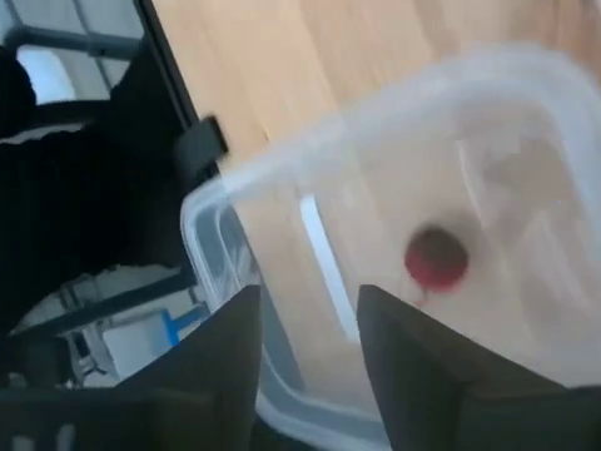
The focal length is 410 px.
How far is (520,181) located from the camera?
0.140 m

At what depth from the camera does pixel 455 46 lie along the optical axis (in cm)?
14.0

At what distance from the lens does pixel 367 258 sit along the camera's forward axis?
0.645 ft

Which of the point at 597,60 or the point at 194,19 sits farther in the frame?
the point at 194,19

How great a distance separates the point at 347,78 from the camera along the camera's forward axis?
0.172 meters

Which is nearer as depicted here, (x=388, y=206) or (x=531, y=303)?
(x=531, y=303)

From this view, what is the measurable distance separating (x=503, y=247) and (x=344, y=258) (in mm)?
77

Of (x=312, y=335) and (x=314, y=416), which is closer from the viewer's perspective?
(x=314, y=416)

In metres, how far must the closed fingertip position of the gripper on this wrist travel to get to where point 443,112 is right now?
0.086

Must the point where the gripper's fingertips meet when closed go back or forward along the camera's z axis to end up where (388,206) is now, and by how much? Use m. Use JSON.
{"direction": "forward", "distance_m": 0.069}

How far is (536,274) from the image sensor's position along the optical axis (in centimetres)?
14.6

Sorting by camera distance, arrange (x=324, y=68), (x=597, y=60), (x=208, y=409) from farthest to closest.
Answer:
(x=324, y=68) > (x=597, y=60) > (x=208, y=409)

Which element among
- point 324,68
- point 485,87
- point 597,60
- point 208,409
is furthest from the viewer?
point 324,68

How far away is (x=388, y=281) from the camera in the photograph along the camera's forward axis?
19.2 centimetres

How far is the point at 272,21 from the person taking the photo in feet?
0.620

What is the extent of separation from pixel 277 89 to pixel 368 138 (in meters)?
0.057

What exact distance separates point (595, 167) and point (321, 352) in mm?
167

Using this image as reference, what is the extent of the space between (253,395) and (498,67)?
0.123 metres

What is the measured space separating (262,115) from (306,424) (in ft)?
0.514

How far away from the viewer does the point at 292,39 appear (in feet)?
0.605

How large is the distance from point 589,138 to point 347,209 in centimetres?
9.7

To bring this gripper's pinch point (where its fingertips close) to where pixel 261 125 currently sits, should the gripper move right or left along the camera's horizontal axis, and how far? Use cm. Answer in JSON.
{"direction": "left", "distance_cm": 2.6}

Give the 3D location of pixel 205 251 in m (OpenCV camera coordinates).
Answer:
(-0.050, 0.014, 0.211)

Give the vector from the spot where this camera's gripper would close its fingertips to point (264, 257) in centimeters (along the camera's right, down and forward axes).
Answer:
(-2.7, 0.1, 14.4)

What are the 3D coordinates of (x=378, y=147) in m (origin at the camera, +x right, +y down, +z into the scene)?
(0.032, -0.033, 0.172)

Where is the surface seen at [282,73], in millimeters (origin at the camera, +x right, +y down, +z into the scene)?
(-9, -73, 195)

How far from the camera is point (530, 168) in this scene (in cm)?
13.6
